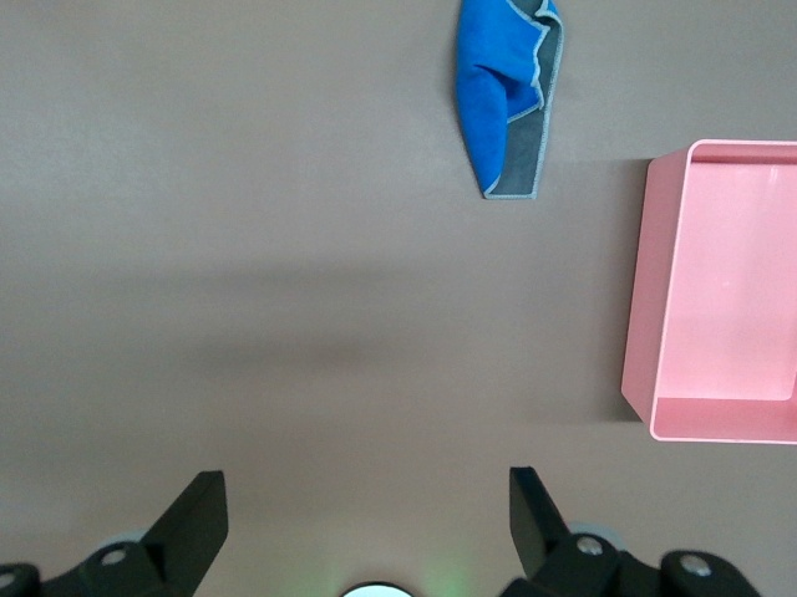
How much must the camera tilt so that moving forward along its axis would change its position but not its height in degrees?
78°.

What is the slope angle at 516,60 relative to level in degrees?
35°.

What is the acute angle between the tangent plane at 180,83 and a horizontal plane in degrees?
0°.

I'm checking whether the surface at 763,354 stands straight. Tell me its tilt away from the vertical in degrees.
89°.

